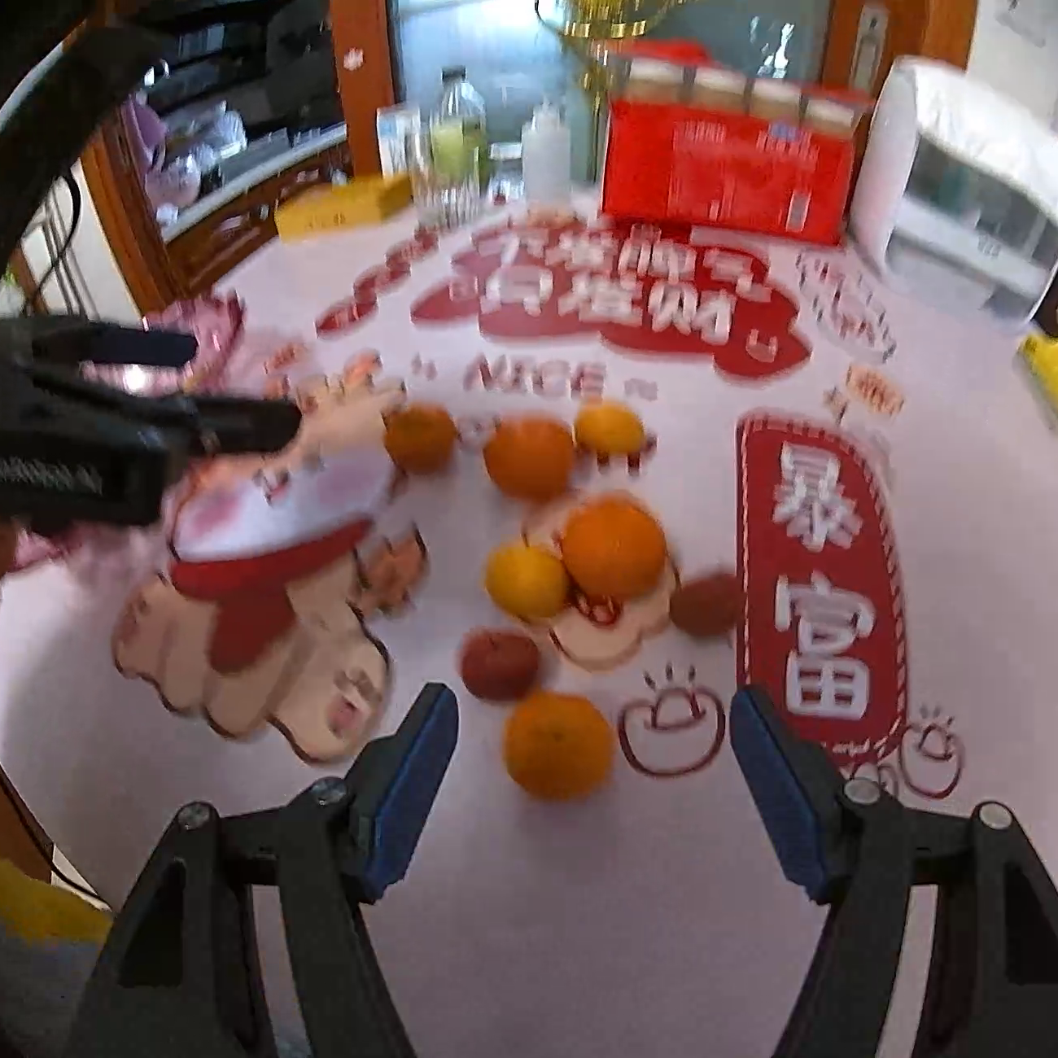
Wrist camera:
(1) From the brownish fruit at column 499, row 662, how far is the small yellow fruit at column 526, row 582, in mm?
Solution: about 36 mm
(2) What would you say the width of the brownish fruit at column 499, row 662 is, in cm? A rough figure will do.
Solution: about 3 cm
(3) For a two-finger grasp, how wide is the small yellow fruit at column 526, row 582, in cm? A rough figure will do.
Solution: about 4 cm
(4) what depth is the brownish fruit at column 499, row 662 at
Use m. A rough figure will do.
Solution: about 0.18 m
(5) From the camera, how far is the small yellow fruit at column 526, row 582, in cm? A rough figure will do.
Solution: about 20 cm
